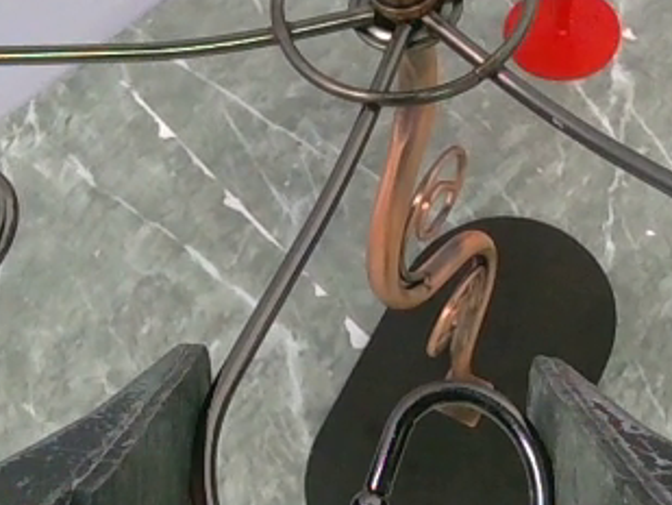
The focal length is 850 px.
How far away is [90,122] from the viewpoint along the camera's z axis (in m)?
0.58

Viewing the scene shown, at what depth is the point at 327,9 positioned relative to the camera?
1.915 ft

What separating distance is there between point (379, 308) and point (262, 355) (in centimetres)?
7.3

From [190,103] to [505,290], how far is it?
24.7cm

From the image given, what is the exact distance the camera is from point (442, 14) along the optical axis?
189mm

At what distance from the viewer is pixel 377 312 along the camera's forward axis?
0.49m

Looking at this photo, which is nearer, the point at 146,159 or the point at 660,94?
the point at 660,94

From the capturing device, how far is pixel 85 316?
52.0 cm

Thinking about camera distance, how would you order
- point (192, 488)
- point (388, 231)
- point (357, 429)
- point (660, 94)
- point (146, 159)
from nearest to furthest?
point (192, 488), point (388, 231), point (357, 429), point (660, 94), point (146, 159)

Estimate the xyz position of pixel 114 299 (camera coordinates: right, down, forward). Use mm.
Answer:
(-133, 28, 522)

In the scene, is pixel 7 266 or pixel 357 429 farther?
pixel 7 266

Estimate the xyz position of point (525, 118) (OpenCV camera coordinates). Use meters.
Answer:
(0.118, -0.083, 0.527)

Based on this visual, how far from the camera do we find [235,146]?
55.2cm

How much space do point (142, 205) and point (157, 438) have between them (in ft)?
1.46

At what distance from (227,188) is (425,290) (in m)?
0.28

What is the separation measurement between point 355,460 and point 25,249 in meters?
0.26

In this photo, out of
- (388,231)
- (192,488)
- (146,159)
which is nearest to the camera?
(192,488)

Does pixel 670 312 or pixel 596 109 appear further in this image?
pixel 596 109

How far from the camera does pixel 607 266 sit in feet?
1.57

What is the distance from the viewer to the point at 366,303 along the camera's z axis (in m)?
0.49

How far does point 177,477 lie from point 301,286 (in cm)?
37.7

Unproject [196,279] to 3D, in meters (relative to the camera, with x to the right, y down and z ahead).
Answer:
(-0.083, 0.017, 0.518)

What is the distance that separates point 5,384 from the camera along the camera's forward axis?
20.10 inches
